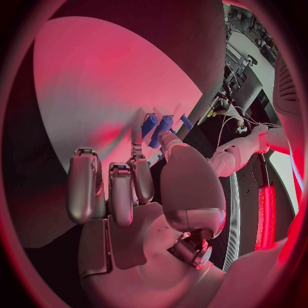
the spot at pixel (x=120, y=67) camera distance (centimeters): 6.0
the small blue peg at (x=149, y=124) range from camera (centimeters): 11.9
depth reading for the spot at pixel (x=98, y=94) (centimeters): 6.2
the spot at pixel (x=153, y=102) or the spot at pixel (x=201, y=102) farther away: spot at pixel (x=201, y=102)
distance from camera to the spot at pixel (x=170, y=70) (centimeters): 9.8
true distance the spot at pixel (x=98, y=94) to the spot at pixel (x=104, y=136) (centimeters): 4.9
